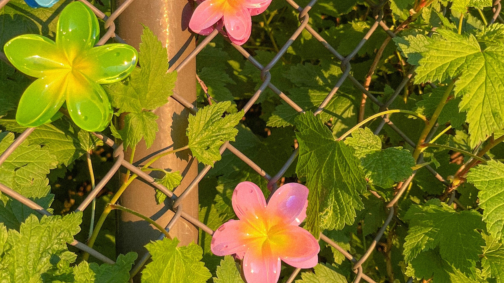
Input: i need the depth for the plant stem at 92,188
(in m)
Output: Estimated at 0.509 m.
